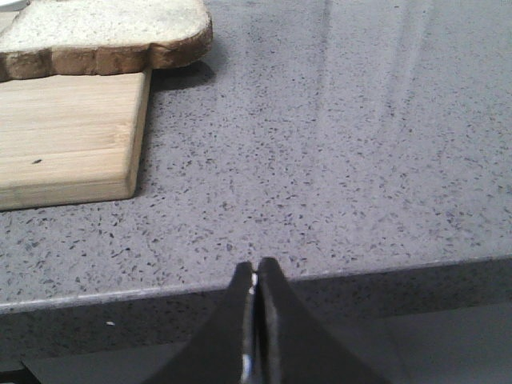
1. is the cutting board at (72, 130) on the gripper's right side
no
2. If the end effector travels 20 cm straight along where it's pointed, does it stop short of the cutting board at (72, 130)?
no
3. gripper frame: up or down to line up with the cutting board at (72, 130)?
up
